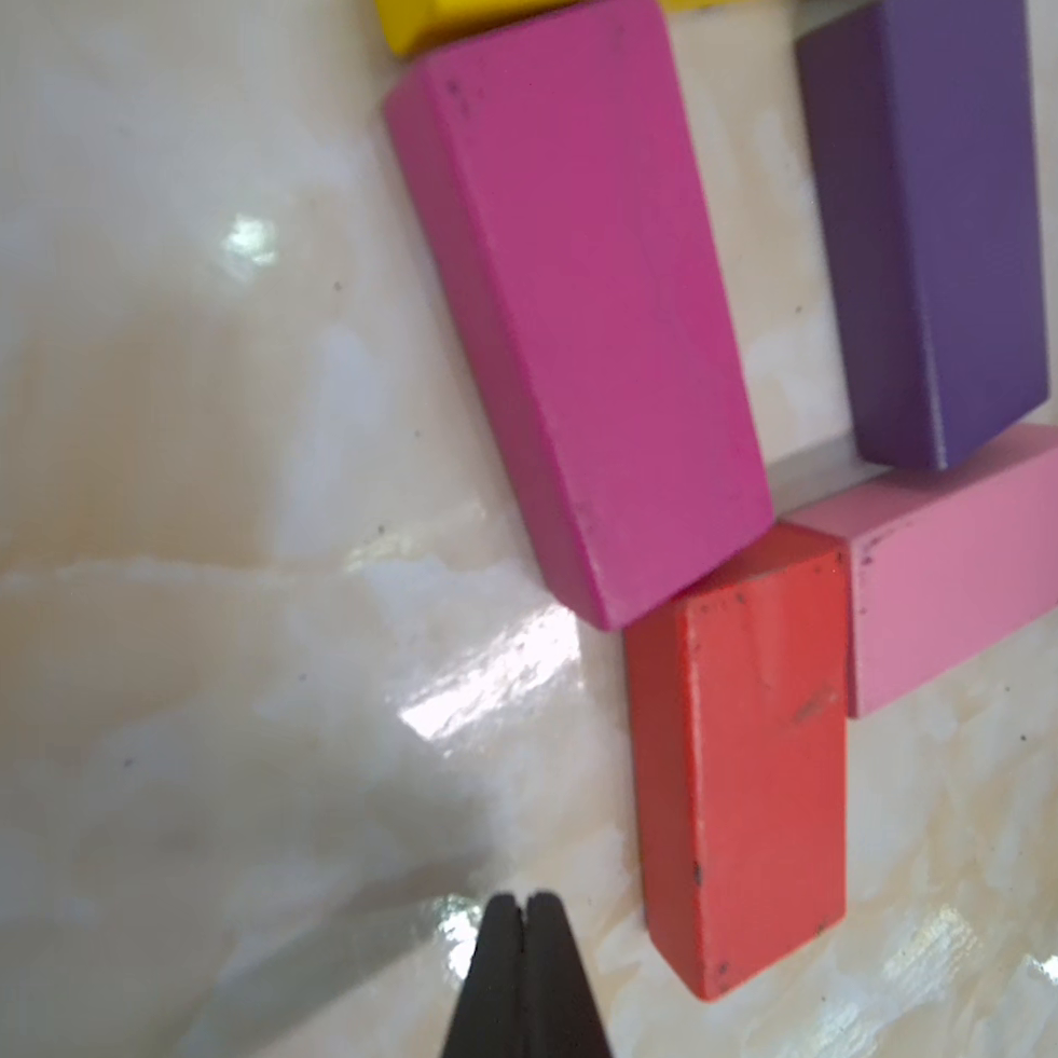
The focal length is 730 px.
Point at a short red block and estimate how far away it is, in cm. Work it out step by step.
Pixel: (734, 658)
Edge pixels: (737, 555), (737, 985)
Apparent span = 985 − 555 = 430 px
Physical span ≈ 6.1 cm
Depth = focal length × physical span / apparent span = 730 × 6.1 / 430 = 10.4 cm
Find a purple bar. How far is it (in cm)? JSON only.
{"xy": [921, 69], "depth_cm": 9.2}
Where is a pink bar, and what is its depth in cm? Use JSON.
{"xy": [533, 119], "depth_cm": 7.0}
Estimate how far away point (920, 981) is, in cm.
16.0
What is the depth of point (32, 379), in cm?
6.9
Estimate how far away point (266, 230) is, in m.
0.07
